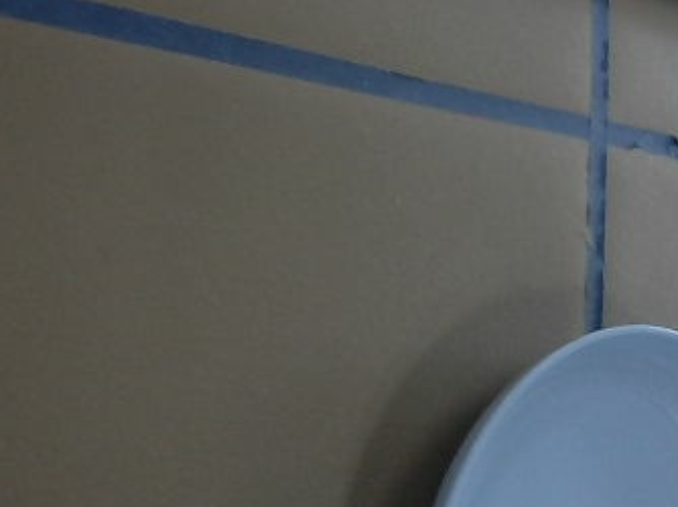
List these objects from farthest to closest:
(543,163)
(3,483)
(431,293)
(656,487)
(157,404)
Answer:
1. (656,487)
2. (543,163)
3. (431,293)
4. (157,404)
5. (3,483)

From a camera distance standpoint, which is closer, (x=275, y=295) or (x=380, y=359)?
(x=275, y=295)

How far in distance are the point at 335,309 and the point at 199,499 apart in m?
0.072

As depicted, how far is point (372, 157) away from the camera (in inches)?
12.77

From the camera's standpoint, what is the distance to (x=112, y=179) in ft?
0.913

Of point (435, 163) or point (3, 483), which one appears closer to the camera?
point (3, 483)

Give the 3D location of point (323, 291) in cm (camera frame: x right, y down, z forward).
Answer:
(-0.5, 1.2, 31.5)

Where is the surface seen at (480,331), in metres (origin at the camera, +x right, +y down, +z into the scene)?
(0.052, 0.029, 0.348)

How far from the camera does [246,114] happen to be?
300 mm

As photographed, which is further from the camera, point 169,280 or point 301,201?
point 301,201

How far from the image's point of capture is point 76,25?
0.272 metres

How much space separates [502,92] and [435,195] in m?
0.052

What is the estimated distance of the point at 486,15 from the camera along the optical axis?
350 millimetres

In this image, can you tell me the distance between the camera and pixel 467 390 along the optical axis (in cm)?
34.5

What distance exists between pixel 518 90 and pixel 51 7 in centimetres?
17.6

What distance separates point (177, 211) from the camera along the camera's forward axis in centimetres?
28.8

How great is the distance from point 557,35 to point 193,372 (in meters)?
0.196

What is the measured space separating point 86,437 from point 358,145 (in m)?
0.125

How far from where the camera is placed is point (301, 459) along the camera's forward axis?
310 millimetres

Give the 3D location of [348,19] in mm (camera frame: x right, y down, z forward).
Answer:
(3, -80, 319)

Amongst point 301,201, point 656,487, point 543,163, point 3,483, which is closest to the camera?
point 3,483

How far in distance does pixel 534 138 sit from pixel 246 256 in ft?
0.429

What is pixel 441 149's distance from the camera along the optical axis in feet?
1.114
